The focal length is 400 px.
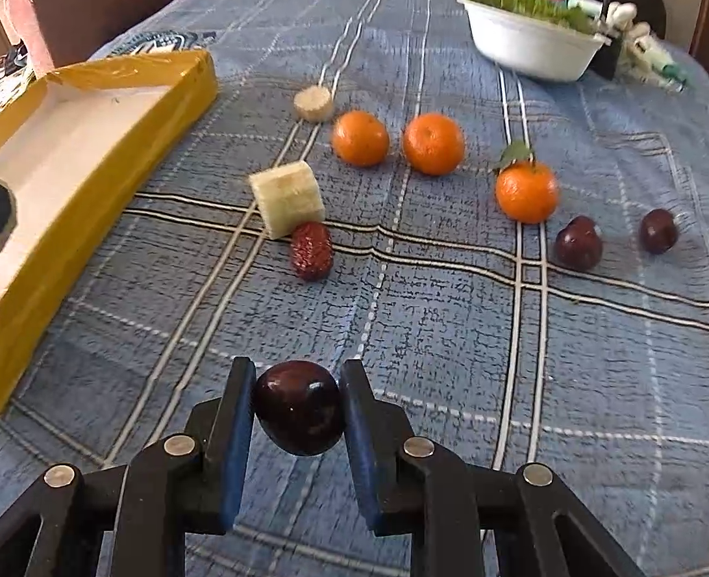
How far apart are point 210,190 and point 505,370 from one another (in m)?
0.197

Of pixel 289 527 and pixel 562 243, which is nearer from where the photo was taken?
pixel 289 527

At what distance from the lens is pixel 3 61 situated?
4.993ft

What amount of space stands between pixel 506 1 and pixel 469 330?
29.4cm

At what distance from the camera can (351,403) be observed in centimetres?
9.7

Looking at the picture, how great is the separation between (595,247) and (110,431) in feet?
0.834

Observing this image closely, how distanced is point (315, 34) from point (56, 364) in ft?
1.279

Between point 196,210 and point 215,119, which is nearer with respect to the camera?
point 196,210

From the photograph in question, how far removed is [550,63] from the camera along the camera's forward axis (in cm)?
26.9

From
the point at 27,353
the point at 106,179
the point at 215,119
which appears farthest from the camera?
the point at 215,119

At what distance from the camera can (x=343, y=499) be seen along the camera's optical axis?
0.137 meters

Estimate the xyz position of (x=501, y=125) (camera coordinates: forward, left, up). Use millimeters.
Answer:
(270, -115, 120)

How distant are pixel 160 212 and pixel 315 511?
191mm

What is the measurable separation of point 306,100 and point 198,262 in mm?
147

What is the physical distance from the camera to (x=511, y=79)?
0.290 m

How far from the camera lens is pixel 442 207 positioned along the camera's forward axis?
0.223 meters

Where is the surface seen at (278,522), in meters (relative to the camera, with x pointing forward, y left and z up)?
(0.131, 0.025, -0.089)

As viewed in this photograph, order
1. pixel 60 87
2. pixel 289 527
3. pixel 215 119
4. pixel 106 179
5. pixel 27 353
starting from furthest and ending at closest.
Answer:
pixel 60 87 → pixel 215 119 → pixel 106 179 → pixel 27 353 → pixel 289 527

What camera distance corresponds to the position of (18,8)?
0.700 m

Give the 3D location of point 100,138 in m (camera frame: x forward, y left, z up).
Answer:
(0.272, 0.213, 0.128)

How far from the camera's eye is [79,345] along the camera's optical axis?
0.170 metres

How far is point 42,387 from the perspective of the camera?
0.155 metres

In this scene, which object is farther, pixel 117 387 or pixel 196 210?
pixel 196 210
